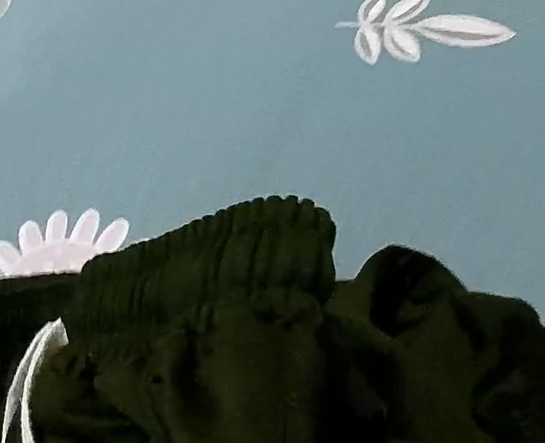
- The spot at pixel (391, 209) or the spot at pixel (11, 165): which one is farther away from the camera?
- That's the spot at pixel (11, 165).
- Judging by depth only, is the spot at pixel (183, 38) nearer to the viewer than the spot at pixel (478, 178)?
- no
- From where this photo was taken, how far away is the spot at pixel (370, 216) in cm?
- 33.8 centimeters, roughly.
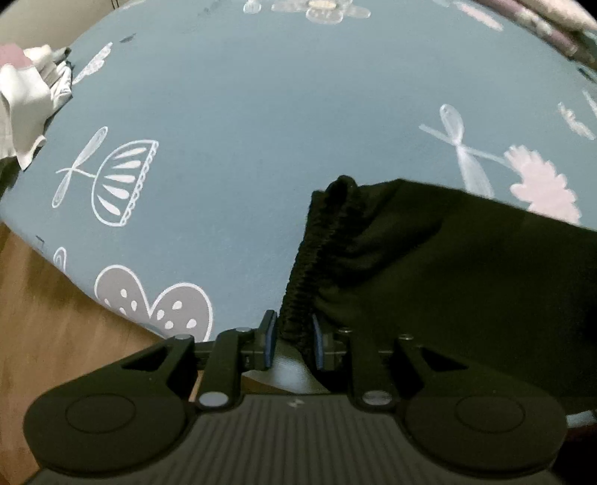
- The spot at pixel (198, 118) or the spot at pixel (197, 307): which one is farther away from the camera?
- That's the spot at pixel (198, 118).
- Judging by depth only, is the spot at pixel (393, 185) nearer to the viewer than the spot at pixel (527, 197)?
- yes
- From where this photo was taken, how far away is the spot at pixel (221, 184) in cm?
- 23.6 centimeters, roughly.
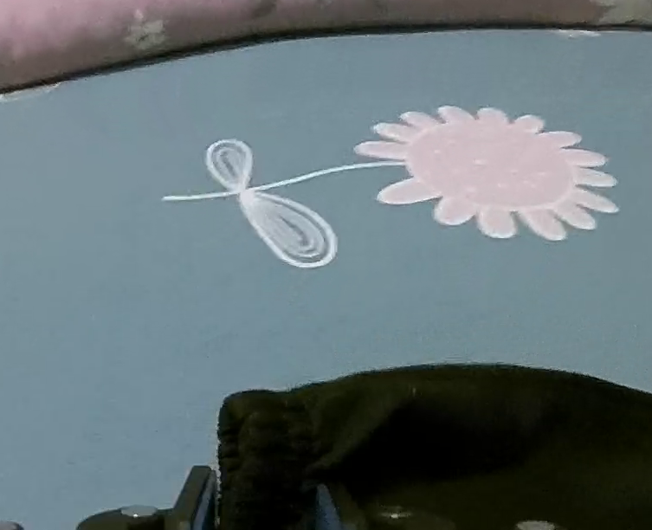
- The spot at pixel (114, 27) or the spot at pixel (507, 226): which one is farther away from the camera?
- That's the spot at pixel (114, 27).
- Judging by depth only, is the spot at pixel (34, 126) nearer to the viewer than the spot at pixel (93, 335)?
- no
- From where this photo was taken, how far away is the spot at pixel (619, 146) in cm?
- 38.9 centimeters, roughly.
